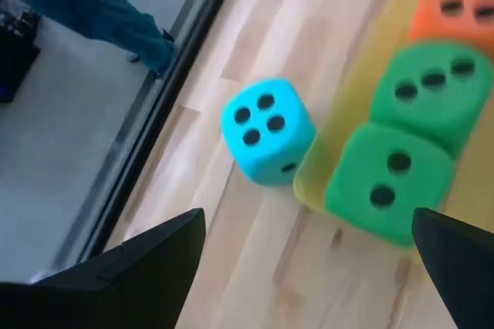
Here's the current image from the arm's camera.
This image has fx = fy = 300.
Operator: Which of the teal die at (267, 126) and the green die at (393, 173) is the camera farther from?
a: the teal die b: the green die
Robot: a
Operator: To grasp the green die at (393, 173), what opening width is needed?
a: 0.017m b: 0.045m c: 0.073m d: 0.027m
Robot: c
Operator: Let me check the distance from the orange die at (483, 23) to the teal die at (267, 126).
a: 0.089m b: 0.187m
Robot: b
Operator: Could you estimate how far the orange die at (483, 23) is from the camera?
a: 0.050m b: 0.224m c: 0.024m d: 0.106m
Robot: b
